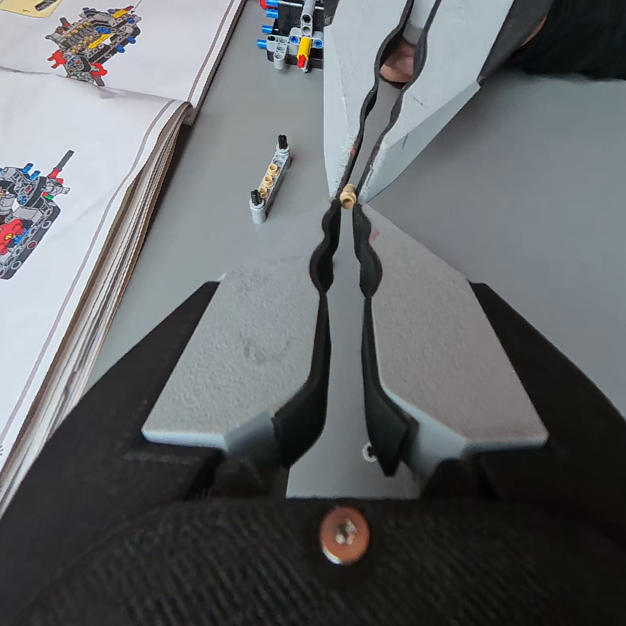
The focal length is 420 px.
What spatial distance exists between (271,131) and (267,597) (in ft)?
0.806

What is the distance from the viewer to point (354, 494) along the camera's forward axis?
18.4 cm

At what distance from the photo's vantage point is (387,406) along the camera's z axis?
0.072 meters

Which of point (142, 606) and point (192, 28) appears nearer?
point (142, 606)

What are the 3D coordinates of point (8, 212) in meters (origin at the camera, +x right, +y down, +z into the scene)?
(-0.148, -0.052, 0.214)

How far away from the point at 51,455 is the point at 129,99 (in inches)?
8.80

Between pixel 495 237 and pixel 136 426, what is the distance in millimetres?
212

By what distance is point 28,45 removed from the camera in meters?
0.259

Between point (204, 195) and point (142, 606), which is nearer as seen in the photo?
point (142, 606)

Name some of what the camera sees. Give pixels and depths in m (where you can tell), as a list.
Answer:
- instruction booklet (13, 178): 0.221 m
- grey beam (271, 178): 0.219 m
- grey table (525, 204): 0.235 m
- partly built model (296, 16): 0.244 m
- small tan pin (349, 194)

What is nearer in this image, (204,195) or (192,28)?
(204,195)

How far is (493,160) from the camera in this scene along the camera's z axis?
246mm

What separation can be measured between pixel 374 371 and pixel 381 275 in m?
0.028

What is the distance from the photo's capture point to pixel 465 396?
0.072m

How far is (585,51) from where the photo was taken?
0.253 meters

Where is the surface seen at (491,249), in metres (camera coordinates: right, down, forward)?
(0.101, -0.037, 0.224)

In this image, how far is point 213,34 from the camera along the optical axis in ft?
0.884

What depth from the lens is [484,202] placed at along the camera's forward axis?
0.235m
